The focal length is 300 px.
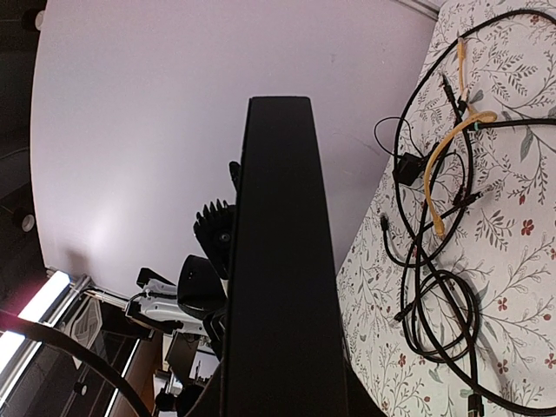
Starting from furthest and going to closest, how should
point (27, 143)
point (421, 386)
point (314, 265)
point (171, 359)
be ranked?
point (27, 143) > point (171, 359) > point (421, 386) > point (314, 265)

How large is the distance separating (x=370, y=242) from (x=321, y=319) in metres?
0.553

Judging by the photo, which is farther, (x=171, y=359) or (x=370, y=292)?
(x=171, y=359)

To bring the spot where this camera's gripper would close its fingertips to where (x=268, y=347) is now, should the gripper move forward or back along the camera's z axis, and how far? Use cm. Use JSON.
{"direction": "back", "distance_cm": 3.5}

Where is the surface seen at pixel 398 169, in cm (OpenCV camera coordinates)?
(20.3, -6.3, 47.5)

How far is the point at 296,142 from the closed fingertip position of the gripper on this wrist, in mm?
74

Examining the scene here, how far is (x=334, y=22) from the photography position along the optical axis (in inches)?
20.85

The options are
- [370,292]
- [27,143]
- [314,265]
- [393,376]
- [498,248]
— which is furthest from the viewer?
[27,143]

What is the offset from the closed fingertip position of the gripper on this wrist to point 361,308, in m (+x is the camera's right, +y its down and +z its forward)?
(0.158, 0.144, 0.440)

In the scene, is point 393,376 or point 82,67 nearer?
point 393,376

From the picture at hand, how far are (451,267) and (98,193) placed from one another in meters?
0.805

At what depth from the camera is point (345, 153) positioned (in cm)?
65.7

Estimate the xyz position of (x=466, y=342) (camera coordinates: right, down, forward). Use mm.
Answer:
(196, 142, 245)

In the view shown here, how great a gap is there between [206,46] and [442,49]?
18.65 inches

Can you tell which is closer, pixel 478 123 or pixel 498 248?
pixel 498 248

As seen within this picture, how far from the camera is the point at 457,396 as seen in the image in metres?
0.233

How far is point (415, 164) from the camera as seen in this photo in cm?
44.7

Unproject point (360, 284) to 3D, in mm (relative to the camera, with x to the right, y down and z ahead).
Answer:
(165, 158, 576)

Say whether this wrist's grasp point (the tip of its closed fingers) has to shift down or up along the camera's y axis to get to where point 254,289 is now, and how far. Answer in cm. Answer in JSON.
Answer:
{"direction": "up", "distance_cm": 3.3}

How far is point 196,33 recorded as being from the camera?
0.538 m

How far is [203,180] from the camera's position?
68.6cm

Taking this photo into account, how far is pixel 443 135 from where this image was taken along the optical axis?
16.07 inches

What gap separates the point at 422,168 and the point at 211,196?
1.564ft

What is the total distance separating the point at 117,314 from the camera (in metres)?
0.918

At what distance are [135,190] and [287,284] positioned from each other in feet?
2.400

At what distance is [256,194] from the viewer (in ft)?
0.277

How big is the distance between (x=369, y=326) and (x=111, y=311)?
2.983 ft
